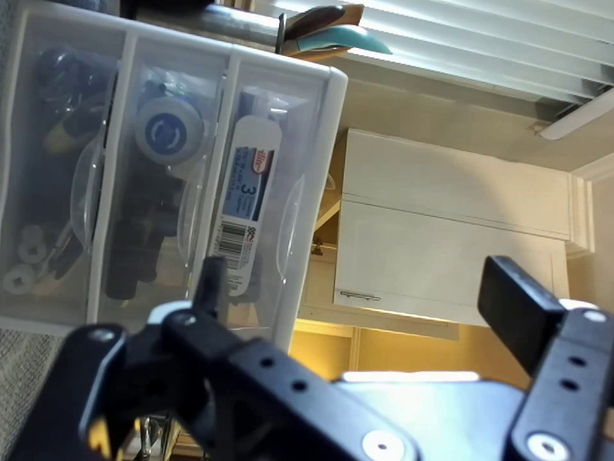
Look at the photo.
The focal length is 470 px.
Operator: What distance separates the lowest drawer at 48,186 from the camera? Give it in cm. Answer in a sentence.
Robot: The camera is 24.2 centimetres from the lowest drawer at 48,186.
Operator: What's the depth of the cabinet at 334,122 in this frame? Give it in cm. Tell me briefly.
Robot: Close to 25.7 centimetres.
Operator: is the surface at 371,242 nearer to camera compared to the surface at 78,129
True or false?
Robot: false
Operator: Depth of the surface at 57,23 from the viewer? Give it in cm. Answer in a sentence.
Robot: I'd estimate 22.7 centimetres.
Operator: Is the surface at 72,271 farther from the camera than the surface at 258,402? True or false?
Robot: true
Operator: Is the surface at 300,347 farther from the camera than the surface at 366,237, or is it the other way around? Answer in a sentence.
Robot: The surface at 300,347 is farther.
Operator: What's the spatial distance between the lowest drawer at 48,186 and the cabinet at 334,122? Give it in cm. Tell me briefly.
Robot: About 15.8 centimetres.
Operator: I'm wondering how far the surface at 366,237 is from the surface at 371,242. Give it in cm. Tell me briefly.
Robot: Roughly 2.8 centimetres in a straight line.
